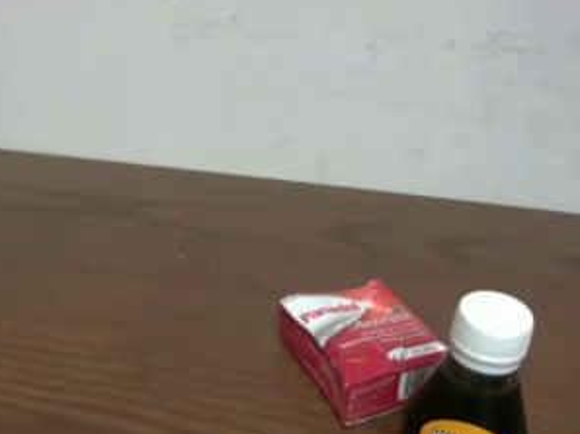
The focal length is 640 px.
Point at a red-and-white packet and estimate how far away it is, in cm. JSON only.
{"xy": [358, 339], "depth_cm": 35.1}
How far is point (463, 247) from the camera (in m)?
0.53
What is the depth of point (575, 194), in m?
0.59
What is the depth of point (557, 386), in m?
0.38
